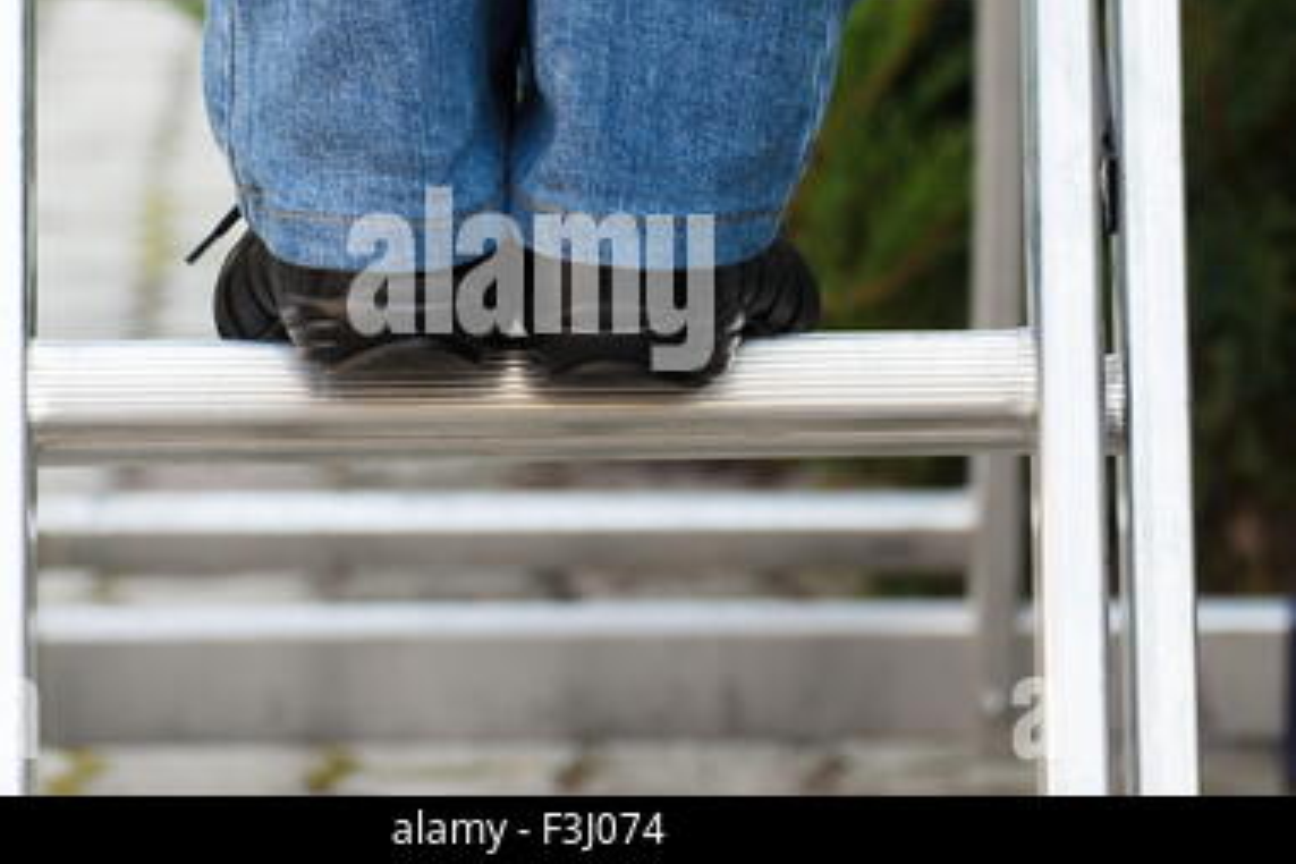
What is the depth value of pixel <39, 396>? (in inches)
That's 56.7in.

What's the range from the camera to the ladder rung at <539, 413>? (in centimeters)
Roughly 146.3cm.

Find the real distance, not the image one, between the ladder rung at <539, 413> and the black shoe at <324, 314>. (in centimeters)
About 8.6cm.

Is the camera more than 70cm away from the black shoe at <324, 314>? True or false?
True.

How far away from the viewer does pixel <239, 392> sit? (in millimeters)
Pixel <239, 392> sits about 1459mm away.

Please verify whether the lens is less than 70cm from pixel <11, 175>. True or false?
False.

